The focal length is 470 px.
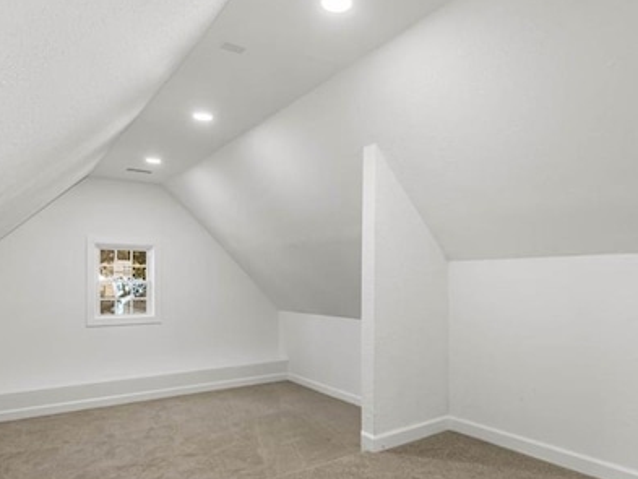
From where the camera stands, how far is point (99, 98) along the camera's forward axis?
1922 mm

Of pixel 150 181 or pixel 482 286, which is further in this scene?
pixel 150 181

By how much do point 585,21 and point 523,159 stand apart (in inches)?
29.7

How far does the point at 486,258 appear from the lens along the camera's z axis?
10.5ft

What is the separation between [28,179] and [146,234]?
330cm

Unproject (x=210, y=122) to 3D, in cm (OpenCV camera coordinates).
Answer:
(-83, -89, 371)

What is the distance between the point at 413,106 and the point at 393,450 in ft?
7.05

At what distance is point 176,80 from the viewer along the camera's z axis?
2967 millimetres

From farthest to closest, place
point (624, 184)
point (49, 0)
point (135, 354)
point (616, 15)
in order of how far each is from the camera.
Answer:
point (135, 354)
point (624, 184)
point (616, 15)
point (49, 0)

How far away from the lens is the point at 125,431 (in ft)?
13.7

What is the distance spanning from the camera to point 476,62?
2.26 metres

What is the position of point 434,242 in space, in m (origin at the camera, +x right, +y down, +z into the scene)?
(0.85, 0.03, 3.37)

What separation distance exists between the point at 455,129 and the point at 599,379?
1.65 metres

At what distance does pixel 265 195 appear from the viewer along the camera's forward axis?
178 inches

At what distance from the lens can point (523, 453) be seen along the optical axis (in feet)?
9.44

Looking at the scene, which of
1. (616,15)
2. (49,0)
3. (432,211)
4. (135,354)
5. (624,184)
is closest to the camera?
(49,0)

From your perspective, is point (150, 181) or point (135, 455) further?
point (150, 181)

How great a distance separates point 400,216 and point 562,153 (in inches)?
44.3

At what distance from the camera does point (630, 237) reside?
242 cm

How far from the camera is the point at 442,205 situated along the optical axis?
10.1 ft

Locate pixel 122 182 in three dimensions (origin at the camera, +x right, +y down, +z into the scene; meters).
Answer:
(-2.27, -0.64, 5.61)

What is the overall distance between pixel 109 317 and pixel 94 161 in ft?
6.65

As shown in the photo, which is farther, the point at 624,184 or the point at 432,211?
the point at 432,211
